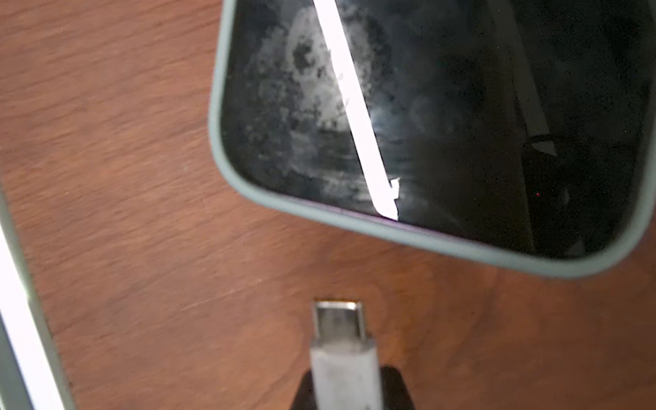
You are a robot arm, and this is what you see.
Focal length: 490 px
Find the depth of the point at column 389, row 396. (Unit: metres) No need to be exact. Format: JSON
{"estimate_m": 0.09}

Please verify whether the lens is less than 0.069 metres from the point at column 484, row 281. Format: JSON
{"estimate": false}

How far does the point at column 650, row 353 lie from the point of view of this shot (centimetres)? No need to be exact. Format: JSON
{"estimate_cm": 16}

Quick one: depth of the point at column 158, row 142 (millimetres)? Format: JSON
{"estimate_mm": 146}

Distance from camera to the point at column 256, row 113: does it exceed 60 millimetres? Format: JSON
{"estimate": true}

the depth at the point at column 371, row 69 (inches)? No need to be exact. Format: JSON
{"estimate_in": 4}

